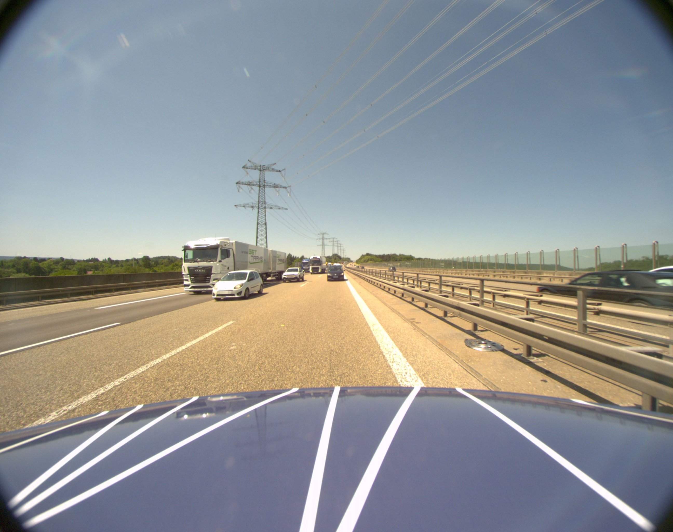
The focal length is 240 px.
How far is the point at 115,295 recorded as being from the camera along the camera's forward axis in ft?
52.1

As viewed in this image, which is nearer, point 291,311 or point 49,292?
point 291,311

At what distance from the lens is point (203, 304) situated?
1137cm

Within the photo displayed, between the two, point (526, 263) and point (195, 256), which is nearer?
point (195, 256)

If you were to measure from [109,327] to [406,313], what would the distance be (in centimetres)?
916

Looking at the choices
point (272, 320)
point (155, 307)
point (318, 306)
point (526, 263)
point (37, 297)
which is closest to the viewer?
point (272, 320)

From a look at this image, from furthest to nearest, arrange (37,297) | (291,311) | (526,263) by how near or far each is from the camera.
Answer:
(526,263) > (37,297) > (291,311)

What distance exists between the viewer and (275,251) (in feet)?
89.3

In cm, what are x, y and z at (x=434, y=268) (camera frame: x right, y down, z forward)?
(2453, 4, 6017)

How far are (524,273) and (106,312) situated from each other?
3997cm

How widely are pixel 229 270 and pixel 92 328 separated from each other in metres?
9.15

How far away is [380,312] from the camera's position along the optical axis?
8053 millimetres

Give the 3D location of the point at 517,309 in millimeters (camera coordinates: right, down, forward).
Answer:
(6375, 1452, 8377)

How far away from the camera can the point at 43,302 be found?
12784mm

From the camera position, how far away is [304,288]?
17.9 m

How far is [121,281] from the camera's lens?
17901 millimetres

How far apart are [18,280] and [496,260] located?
155 ft

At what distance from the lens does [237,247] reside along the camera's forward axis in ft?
56.8

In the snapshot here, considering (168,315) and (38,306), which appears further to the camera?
(38,306)

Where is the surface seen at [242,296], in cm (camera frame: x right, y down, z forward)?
(-467, 137, 1162)

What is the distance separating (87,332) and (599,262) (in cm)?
3535

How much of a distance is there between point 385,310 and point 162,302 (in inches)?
464

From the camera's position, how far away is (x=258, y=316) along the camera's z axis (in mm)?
8116
